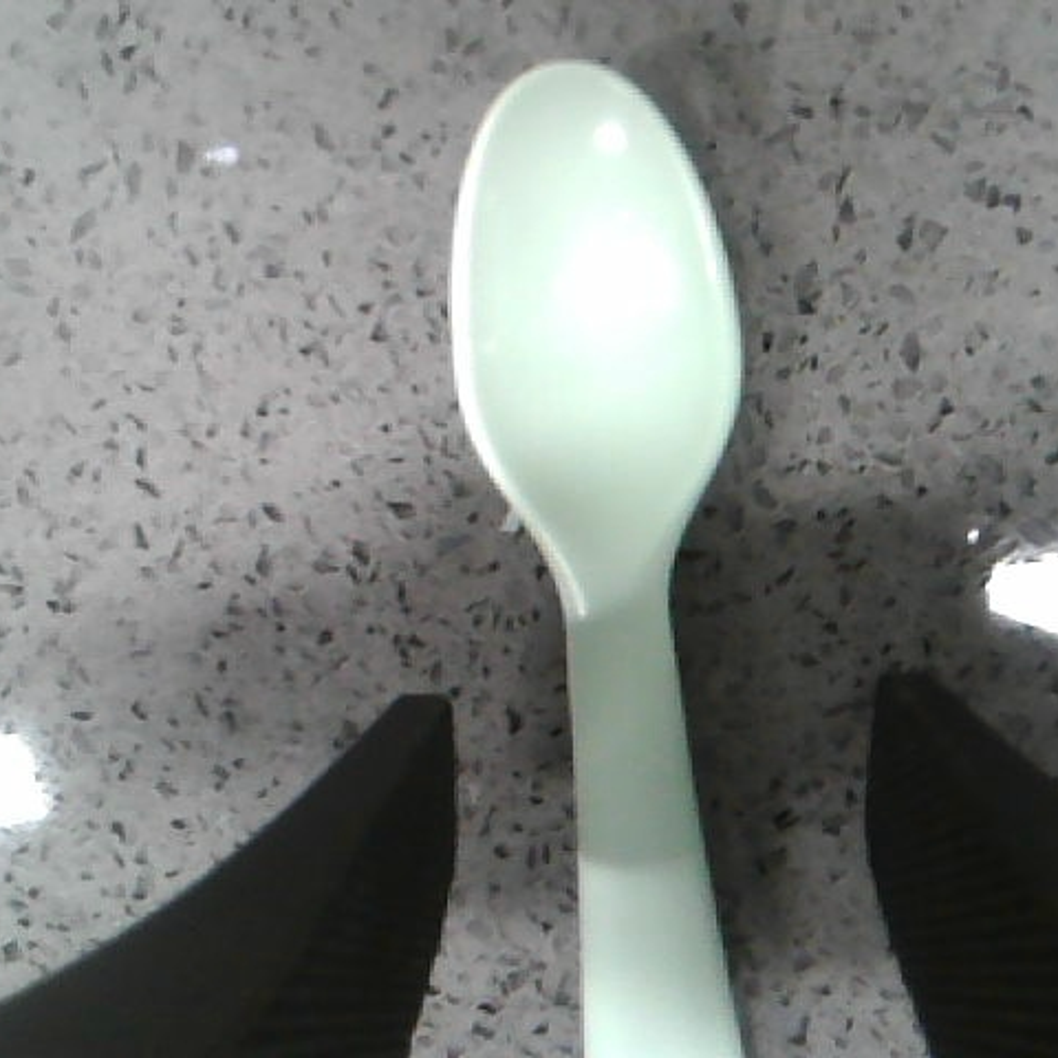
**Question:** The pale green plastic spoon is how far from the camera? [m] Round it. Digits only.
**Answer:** 0.12

